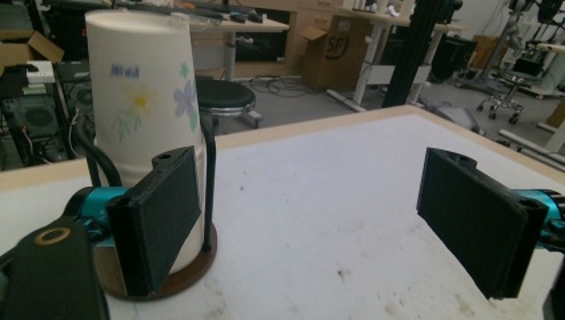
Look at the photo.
In the actual world, pixel (533,122) is how far from pixel (169,291)? Answer in feet.
=> 12.1 feet
Figure out whether pixel (533,122) or pixel (440,26) is nearer the camera.
=> pixel (440,26)
Which object lies further away from the lens, pixel (347,107) or pixel (147,51)?
=> pixel (347,107)
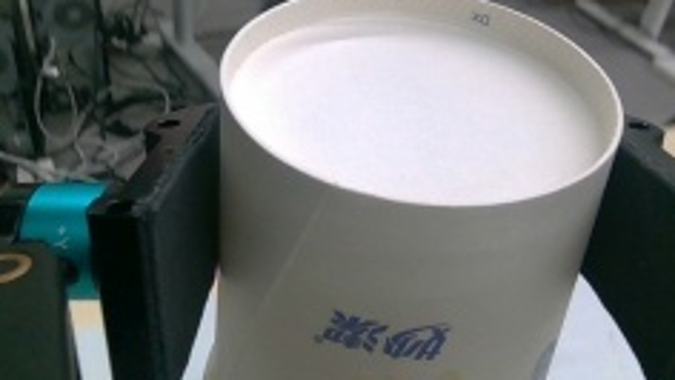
In the actual world, pixel (604,64) is how far from pixel (573,87)? Answer in feet.
=> 7.2 feet
Figure out whether pixel (175,252) or pixel (604,64) is nearer the camera.
=> pixel (175,252)
